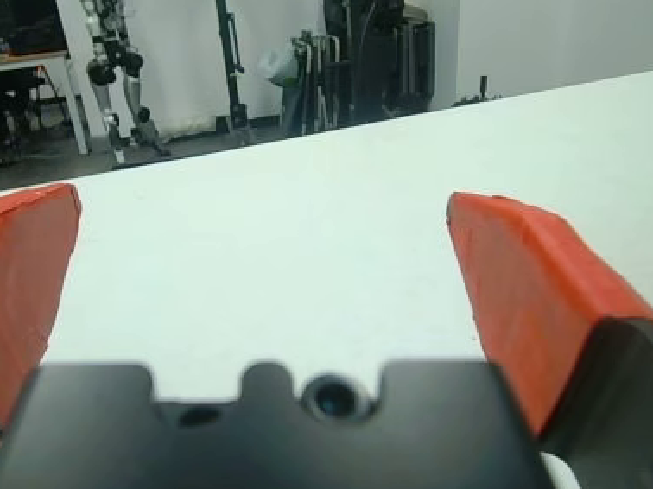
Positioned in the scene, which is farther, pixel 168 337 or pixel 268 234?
pixel 268 234

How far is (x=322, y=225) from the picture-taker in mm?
406

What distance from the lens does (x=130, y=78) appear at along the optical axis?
3065mm

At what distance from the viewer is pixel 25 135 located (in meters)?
3.452

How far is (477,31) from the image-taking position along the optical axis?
9.745 ft

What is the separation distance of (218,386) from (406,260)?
161 millimetres

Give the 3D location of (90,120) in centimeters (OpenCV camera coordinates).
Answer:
(-157.4, -83.4, 332.8)

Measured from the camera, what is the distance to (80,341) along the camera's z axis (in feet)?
0.919

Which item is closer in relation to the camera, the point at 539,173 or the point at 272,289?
the point at 272,289

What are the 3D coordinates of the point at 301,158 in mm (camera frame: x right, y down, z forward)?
(-27, -93, 559)

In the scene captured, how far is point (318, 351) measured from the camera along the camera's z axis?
27.1cm

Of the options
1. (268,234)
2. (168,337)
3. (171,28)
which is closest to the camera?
(168,337)

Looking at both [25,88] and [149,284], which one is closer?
[149,284]

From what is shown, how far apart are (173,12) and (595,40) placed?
2468 mm

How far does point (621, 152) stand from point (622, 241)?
0.637ft

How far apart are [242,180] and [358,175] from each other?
111 millimetres

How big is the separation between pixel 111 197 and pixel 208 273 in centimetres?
19.0

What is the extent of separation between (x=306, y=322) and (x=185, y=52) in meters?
3.385

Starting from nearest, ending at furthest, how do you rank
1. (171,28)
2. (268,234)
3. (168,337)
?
(168,337) < (268,234) < (171,28)

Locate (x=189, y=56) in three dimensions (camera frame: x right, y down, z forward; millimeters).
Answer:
(-891, -1225, 3306)

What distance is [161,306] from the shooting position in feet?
1.004

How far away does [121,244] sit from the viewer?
38.5 centimetres

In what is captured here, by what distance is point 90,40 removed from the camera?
10.179 feet
